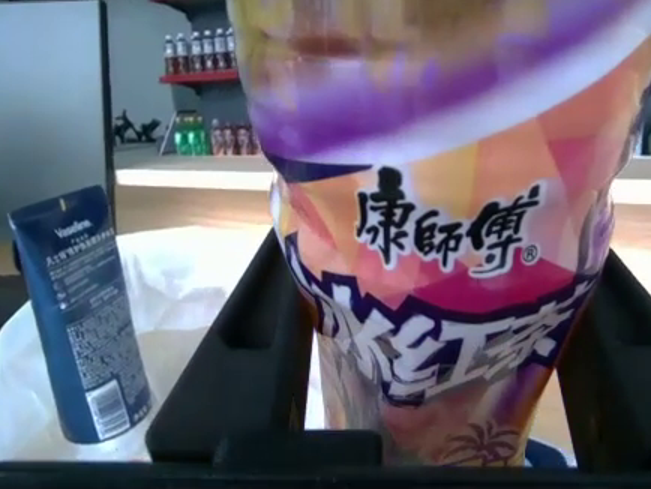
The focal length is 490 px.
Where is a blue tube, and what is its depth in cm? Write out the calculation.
Position in the image: (80, 317)
Edge pixels: (56, 197), (113, 436)
Size in pixels = sqrt((113 - 56)^2 + (436 - 197)^2) = 246 px
Real size ≈ 17.5 cm
Distance = focal length * real size / size in pixels = 490 * 17.5 / 246 = 34.9 cm
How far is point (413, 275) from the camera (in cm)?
7.1
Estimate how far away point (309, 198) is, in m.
0.071
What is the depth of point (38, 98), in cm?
58.8
